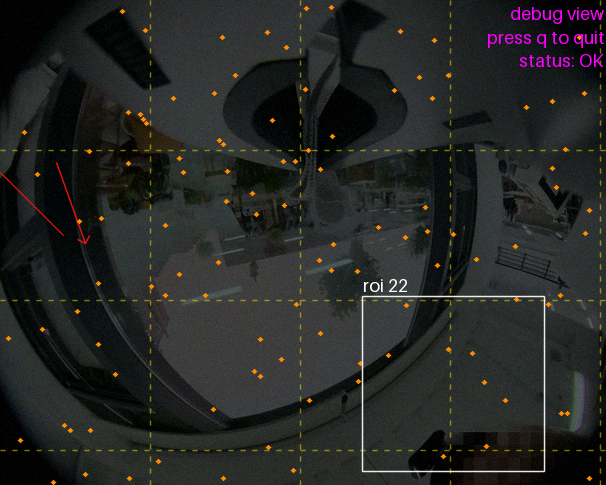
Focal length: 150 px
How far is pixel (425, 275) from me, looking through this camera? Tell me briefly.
850 millimeters, roughly.
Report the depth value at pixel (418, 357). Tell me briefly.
It's roughly 854 millimeters from the lens.
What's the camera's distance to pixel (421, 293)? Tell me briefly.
Roughly 890 millimeters from the viewpoint.
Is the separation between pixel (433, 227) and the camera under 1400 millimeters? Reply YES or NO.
YES
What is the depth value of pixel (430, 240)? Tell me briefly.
Its depth is about 785 millimeters.
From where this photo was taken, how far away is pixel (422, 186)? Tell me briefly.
Roughly 746 millimeters from the viewpoint.
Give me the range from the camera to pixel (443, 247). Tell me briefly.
The depth is 710 millimeters.
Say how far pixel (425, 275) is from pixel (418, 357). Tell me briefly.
It comes to 759 millimeters.
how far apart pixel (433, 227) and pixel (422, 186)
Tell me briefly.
About 272 millimeters, straight-line.
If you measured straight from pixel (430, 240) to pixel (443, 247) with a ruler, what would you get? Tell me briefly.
99 millimeters or so.
